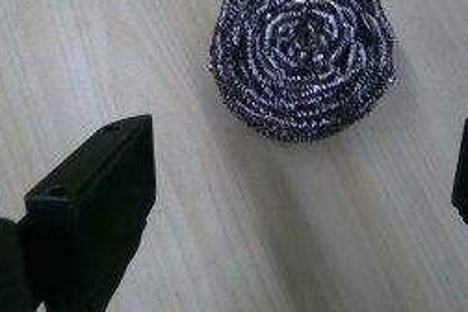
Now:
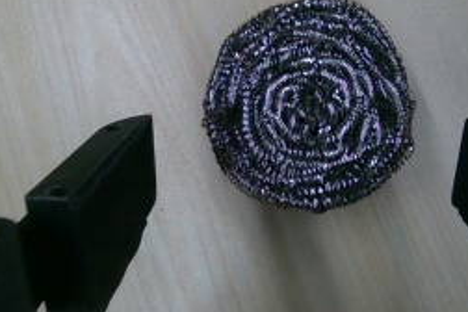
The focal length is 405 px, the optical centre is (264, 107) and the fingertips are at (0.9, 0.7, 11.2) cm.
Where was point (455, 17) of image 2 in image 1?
out of view
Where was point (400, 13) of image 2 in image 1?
out of view
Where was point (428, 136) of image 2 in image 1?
[409, 80]
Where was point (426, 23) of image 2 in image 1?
out of view
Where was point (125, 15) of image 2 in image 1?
out of view
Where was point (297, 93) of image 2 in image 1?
[293, 28]
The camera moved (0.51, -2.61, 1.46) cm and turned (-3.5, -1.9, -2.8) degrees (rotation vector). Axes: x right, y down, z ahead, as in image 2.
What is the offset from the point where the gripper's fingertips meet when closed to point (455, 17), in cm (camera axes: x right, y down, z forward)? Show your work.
Match in image 1: out of view, so can't triangulate
Depth ~ 13.9 cm
Right of the camera = (x - centre x) * depth / focal length = (455 - 264) * 13.9 / 405 = 6.6 cm
Down from the camera = (y - centre y) * depth / focal length = (17 - 107) * 13.9 / 405 = -3.1 cm
Offset = (right, down, depth) - fingertips = (6.6, -3.1, 13.9) - (0.9, 0.7, 11.2) = (5.7, -3.8, 2.7) cm
Between the fingers? no
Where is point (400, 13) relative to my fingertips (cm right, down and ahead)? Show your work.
Match in image 1: out of view, so can't triangulate
Depth ~ 14.0 cm
Right of the camera = (x - centre x) * depth / focal length = (400 - 264) * 14.0 / 405 = 4.7 cm
Down from the camera = (y - centre y) * depth / focal length = (13 - 107) * 14.0 / 405 = -3.2 cm
Offset = (right, down, depth) - fingertips = (4.7, -3.2, 14.0) - (0.9, 0.7, 11.2) = (3.8, -3.9, 2.8) cm
Between the fingers? no
